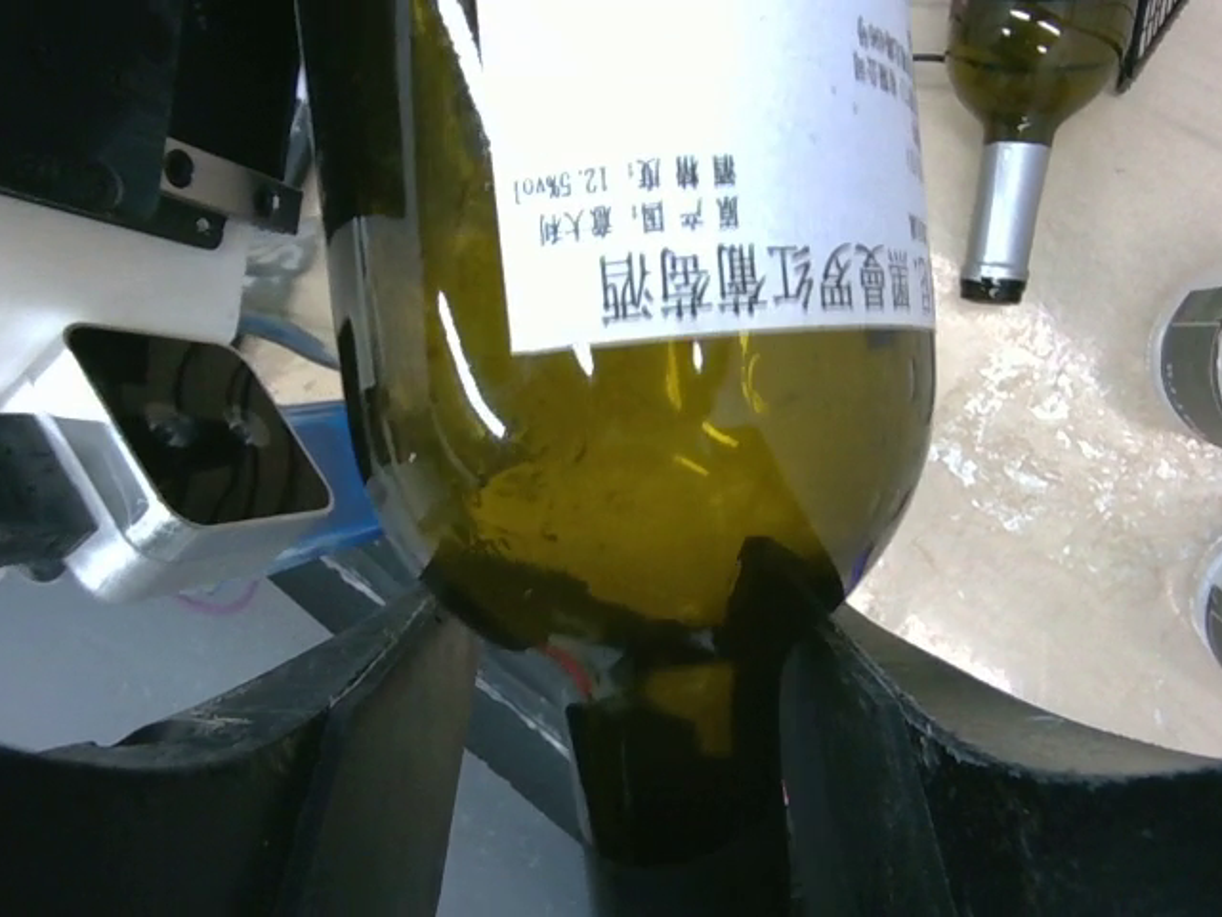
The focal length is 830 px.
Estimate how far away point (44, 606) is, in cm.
69.4
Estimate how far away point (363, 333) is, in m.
0.104
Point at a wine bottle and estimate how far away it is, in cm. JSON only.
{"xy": [621, 172], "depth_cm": 8.8}
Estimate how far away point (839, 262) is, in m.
0.097
